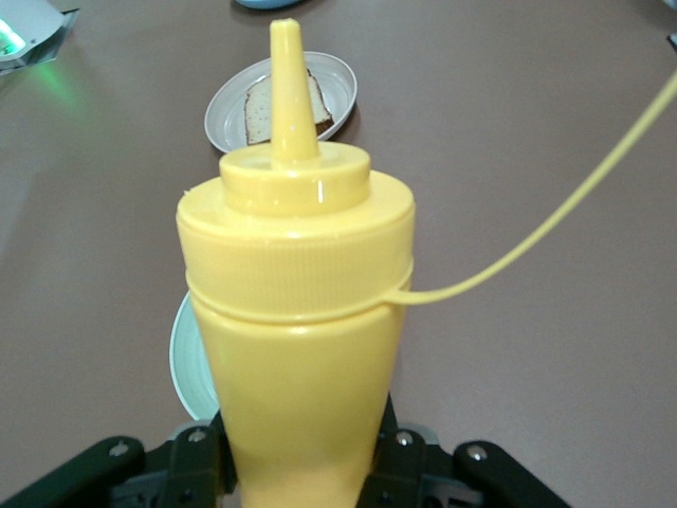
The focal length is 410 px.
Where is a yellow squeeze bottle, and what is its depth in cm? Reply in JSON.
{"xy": [297, 238], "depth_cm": 8.0}
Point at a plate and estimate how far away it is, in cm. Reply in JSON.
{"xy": [224, 116], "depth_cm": 53.4}
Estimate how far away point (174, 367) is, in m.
0.344
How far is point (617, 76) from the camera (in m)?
0.449
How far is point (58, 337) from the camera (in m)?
0.418
